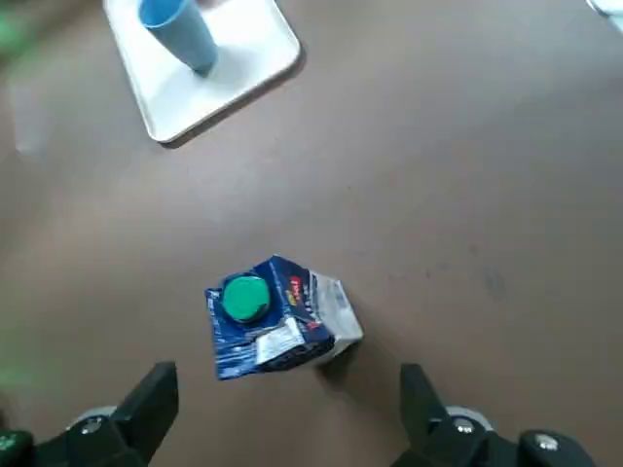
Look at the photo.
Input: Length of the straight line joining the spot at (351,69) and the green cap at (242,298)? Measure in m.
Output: About 0.384 m.
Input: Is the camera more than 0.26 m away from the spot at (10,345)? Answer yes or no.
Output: Yes.
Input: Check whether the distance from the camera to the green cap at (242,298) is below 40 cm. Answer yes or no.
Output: Yes.
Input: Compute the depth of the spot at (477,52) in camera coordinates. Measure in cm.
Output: About 47.4 cm.
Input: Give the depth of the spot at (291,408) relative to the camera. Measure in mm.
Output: About 424 mm.
